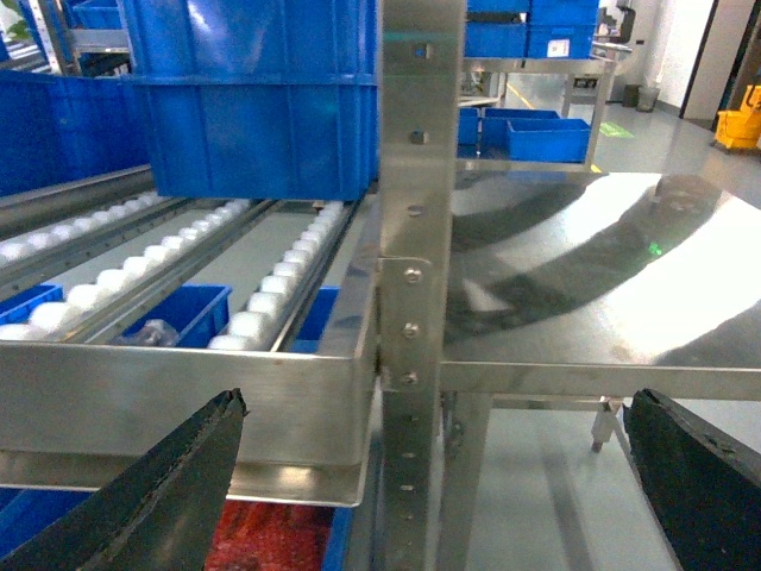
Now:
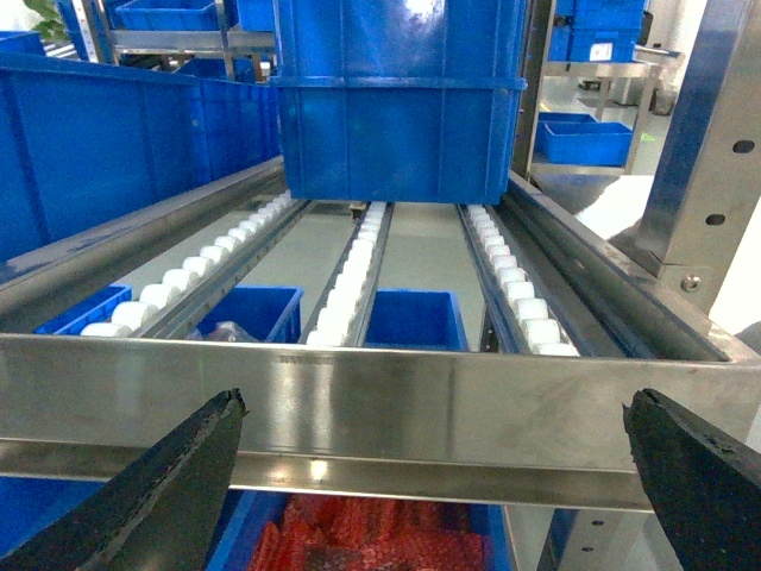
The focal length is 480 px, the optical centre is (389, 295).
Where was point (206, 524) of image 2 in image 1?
on the gripper
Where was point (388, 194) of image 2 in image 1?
[249, 191]
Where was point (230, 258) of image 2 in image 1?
[34, 256]
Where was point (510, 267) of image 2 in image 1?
[298, 262]
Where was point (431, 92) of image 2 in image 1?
[278, 89]
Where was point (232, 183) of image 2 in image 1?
[98, 182]
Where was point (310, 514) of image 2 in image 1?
hidden
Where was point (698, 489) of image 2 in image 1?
on the gripper
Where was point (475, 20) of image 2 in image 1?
[312, 17]
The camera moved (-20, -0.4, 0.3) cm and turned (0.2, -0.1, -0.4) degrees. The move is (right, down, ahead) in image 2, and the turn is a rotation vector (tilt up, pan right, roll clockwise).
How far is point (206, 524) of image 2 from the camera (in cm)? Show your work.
Same point in image 1: it moves with the camera, so can't triangulate
Estimated depth ≈ 8.6 cm
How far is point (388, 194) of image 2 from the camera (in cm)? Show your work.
Same point in image 1: (249, 191)
Lens distortion: small
Corrected for the turn = (249, 191) rotated by (-0.2, 0.1, 0.4) degrees = (251, 192)
Shift in x = 251 - 388 = -137 px
Pixels from centre = 251 - 389 = -138 px
Depth = (focal length × move right - pixels from centre × move ahead) / shift = (480 × (-20) - (-138) × 0.3) / (-137) = (-9600 - (-41.4)) / (-137) = -9558.6 / (-137) = 69.8 cm
